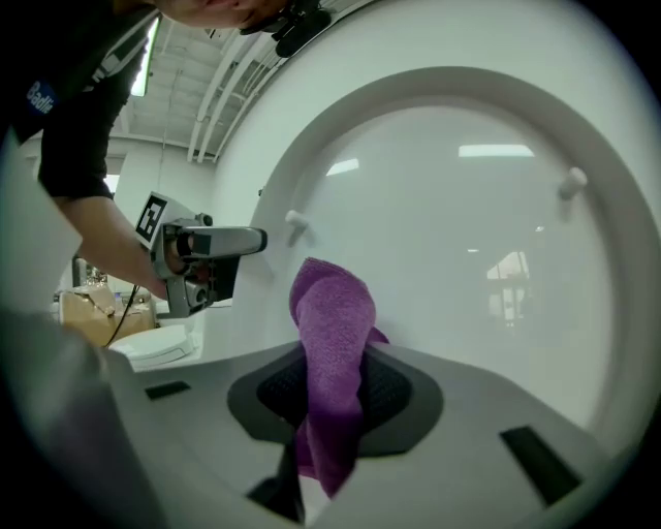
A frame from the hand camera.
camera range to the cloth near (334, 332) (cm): 8.3
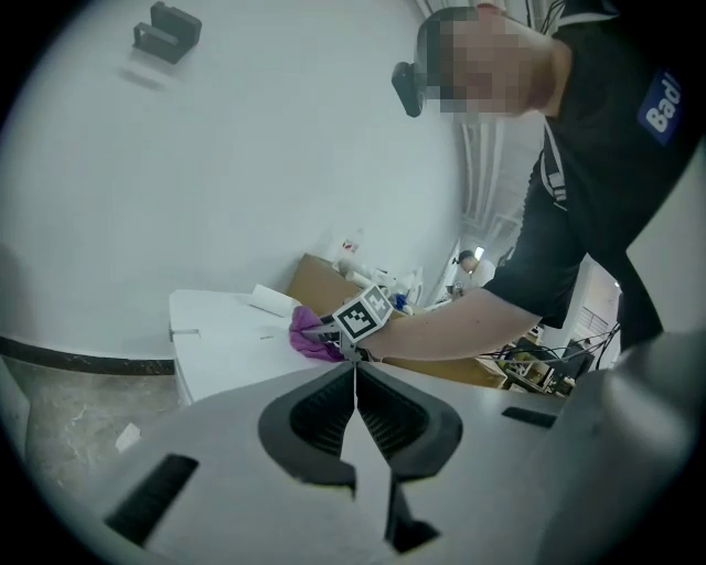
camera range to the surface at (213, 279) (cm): 46.6
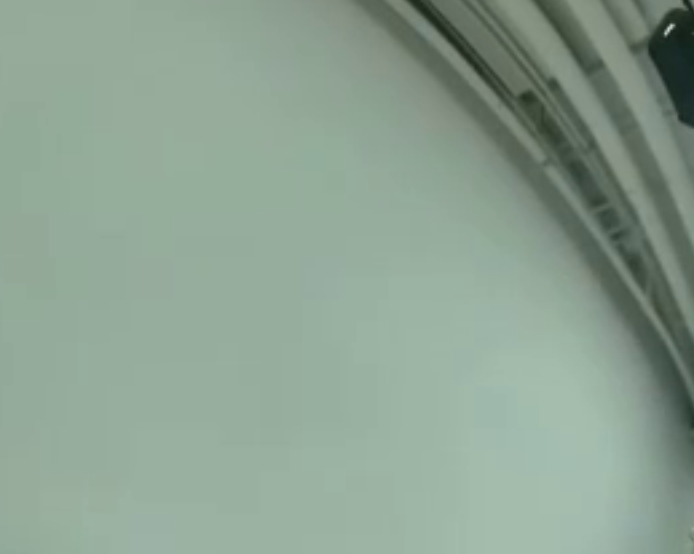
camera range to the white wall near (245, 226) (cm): 83.5
